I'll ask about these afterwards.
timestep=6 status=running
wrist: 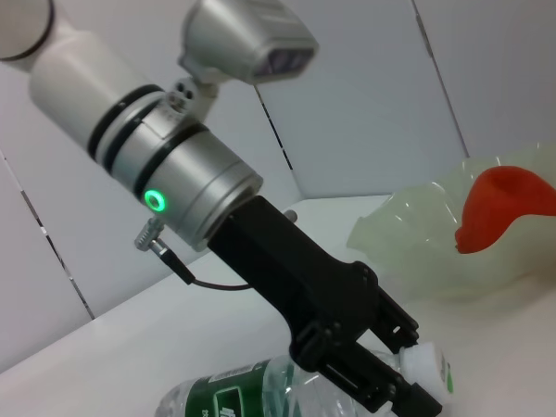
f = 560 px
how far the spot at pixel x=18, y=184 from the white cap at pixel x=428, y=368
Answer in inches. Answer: roughly 26.8 inches
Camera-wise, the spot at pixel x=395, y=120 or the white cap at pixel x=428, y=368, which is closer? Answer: the white cap at pixel x=428, y=368
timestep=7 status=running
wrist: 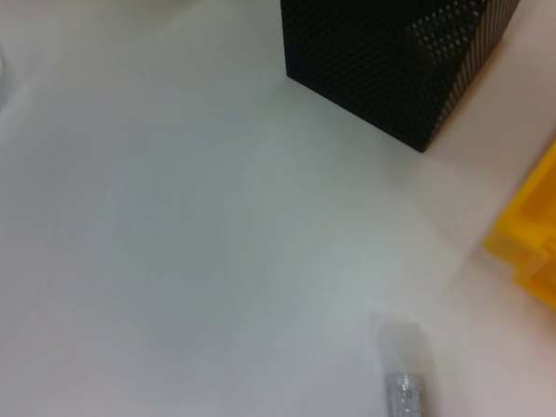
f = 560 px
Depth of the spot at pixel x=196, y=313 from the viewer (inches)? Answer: roughly 8.6 inches
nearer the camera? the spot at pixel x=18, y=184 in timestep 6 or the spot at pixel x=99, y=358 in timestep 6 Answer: the spot at pixel x=99, y=358 in timestep 6
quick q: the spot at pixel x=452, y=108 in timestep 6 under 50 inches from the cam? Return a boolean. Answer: true
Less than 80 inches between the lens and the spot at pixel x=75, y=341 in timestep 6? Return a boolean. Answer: true
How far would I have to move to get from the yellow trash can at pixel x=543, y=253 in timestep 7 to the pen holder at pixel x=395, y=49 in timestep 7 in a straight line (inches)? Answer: roughly 3.2 inches
